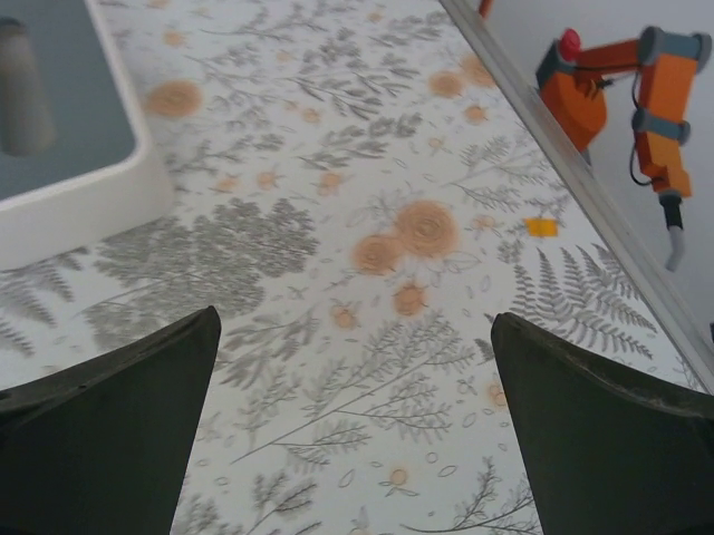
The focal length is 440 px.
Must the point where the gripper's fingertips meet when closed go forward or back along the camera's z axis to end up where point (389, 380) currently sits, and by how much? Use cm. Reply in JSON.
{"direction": "forward", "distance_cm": 12.0}

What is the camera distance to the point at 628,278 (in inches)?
12.43

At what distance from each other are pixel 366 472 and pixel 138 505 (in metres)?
0.172

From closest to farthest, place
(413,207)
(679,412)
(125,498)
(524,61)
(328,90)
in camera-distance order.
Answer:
1. (679,412)
2. (125,498)
3. (413,207)
4. (328,90)
5. (524,61)

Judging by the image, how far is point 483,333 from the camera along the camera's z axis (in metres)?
0.287

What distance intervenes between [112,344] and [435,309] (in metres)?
0.203

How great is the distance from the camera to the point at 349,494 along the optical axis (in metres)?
0.242

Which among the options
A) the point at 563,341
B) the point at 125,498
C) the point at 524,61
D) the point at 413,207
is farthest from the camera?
the point at 524,61

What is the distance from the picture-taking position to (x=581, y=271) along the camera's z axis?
12.28 inches

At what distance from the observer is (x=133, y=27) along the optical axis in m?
0.367

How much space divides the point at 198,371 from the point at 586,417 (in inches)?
4.07

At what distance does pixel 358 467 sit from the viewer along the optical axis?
248 mm

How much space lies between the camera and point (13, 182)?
239 millimetres

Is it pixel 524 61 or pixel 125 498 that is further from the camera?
pixel 524 61

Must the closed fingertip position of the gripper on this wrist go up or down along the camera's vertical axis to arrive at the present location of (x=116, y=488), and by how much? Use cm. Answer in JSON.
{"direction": "down", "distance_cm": 2.6}

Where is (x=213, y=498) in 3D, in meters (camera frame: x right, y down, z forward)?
(-0.079, 0.127, 0.236)

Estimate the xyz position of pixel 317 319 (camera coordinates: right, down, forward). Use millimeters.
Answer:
(-27, 34, 280)

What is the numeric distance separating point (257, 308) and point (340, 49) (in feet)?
0.788

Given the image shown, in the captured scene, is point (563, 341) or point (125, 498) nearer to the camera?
point (125, 498)

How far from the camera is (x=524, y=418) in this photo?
121 millimetres

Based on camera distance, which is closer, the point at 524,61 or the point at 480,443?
the point at 480,443

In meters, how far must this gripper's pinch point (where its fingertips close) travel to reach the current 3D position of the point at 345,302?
0.137

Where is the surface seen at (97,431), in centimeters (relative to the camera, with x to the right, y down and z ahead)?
(-4.9, 3.1, 8.2)

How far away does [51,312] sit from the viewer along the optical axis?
0.879 ft

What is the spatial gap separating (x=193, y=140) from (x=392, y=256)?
0.171 meters

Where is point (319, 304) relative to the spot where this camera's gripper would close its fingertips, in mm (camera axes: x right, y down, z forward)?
(-24, 6, 135)

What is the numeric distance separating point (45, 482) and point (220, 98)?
326mm
